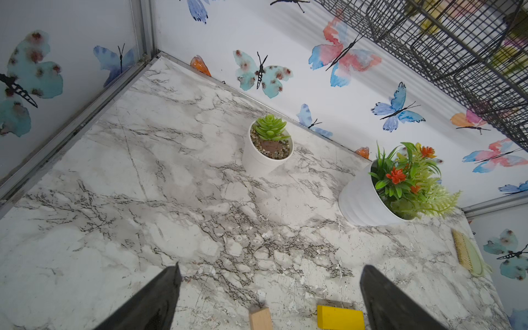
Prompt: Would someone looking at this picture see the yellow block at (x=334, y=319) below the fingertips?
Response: yes

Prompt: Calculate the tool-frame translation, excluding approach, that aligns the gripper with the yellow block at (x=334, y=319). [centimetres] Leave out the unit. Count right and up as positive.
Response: [11.6, -26.9]

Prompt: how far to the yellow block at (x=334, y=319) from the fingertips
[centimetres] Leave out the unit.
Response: 31.3

